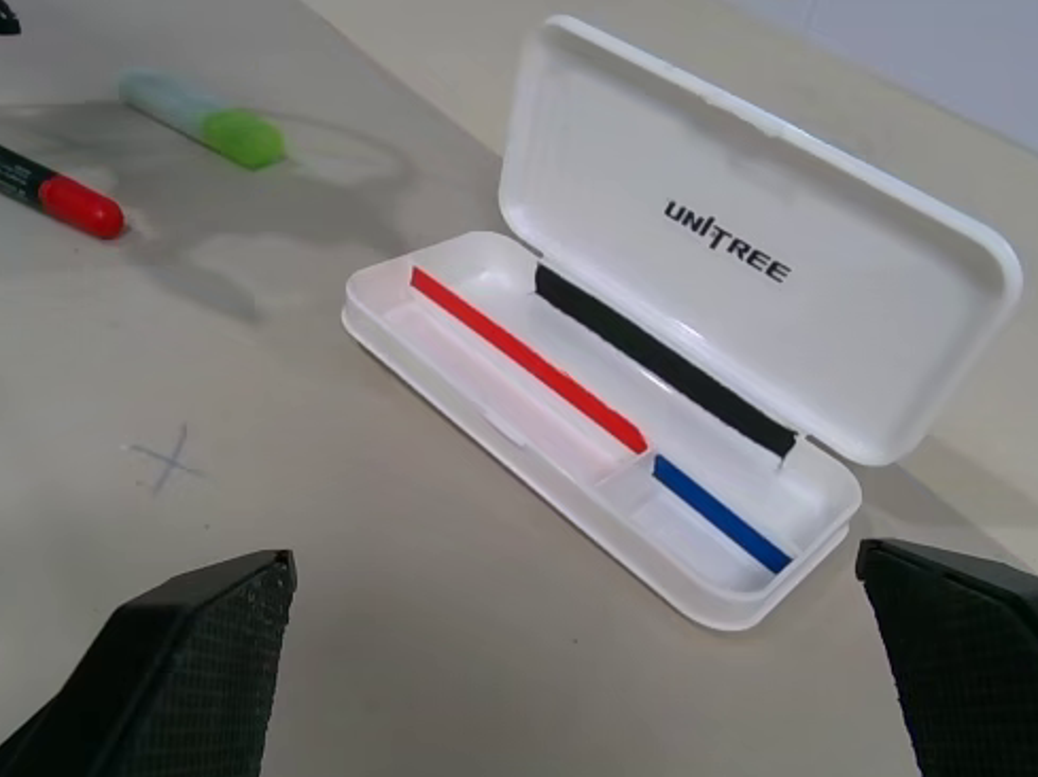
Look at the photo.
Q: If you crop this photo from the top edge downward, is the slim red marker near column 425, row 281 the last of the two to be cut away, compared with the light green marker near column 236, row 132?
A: yes
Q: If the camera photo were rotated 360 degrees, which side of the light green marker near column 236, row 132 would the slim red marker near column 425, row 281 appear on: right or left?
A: right
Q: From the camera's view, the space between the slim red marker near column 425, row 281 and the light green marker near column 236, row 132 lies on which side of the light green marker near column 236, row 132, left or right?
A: right
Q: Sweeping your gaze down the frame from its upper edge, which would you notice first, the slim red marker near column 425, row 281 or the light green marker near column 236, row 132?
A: the light green marker
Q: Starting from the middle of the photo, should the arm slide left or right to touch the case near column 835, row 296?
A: right
